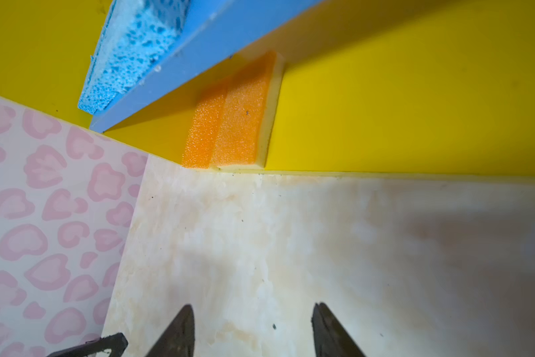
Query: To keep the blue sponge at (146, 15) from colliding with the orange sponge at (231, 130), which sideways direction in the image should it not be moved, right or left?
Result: Right
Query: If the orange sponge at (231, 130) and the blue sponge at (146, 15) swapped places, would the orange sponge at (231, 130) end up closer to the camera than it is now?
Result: Yes
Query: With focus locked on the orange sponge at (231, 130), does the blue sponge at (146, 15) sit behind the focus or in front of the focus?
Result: In front of the focus
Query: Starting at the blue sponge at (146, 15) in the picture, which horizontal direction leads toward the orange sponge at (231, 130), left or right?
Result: Right
